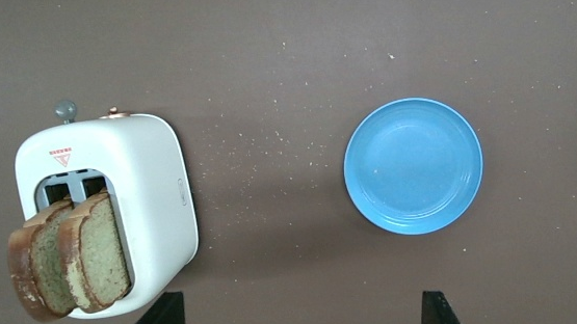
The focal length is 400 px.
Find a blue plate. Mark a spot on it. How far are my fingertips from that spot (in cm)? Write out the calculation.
Where the fingertips would meet: at (304, 299), depth ≈ 16.4 cm
Blue plate: at (413, 156), depth ≈ 59.0 cm
Forward = object depth - fingertip depth = 59.0 - 16.4 = 42.6 cm
Right of the fingertips ≈ 13.2 cm
Down from the fingertips ≈ -5.0 cm
Total distance = sqrt(forward^2 + right^2 + down^2) = sqrt(42.6^2 + 13.2^2 + (-5.0)^2) = 44.9 cm
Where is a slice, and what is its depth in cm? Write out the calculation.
Position in the image: (89, 242)
Opposite edges: (79, 206), (104, 309)
Apparent size = sqrt((104 - 79)^2 + (309 - 206)^2) = 106 px
Actual size ≈ 10.4 cm
Distance from the camera = focal length * actual size / apparent size = 400 * 10.4 / 106 = 39.2 cm
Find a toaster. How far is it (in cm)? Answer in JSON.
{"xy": [122, 153], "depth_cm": 43.4}
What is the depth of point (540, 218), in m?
0.61
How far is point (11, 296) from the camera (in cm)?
61.1
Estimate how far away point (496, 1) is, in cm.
57.2
